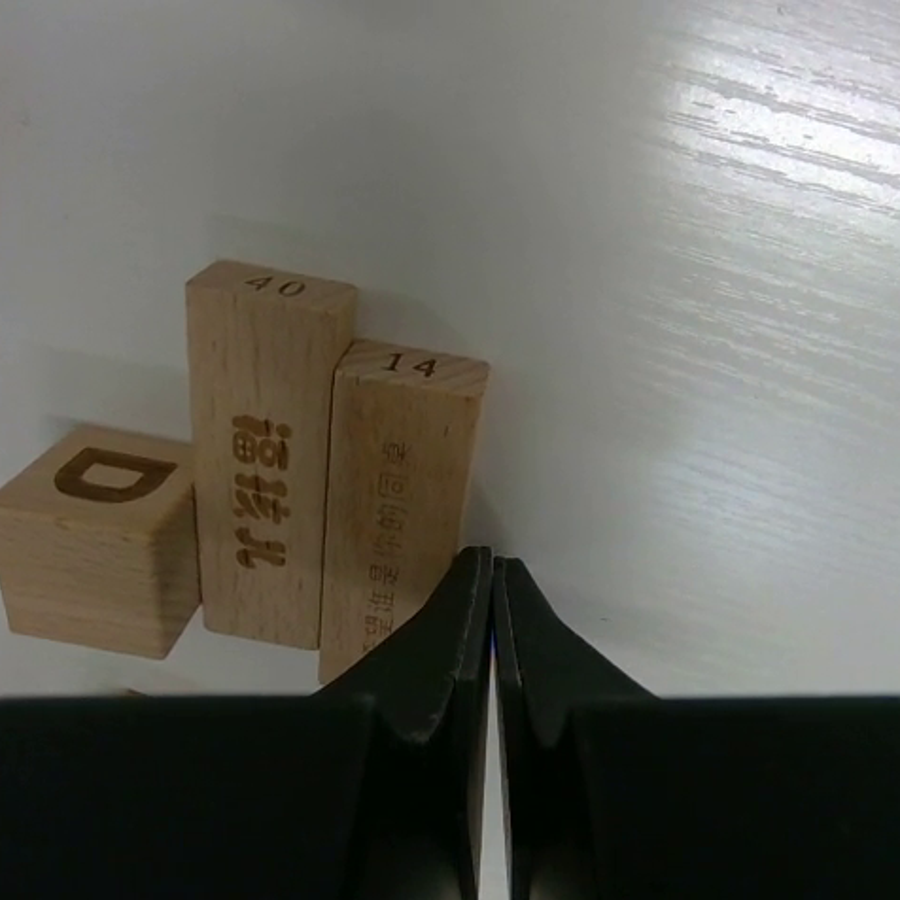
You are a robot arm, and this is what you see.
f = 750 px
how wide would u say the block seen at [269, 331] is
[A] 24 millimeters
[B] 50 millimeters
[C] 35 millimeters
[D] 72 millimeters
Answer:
A
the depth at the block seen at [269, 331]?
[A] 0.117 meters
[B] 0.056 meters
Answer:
A
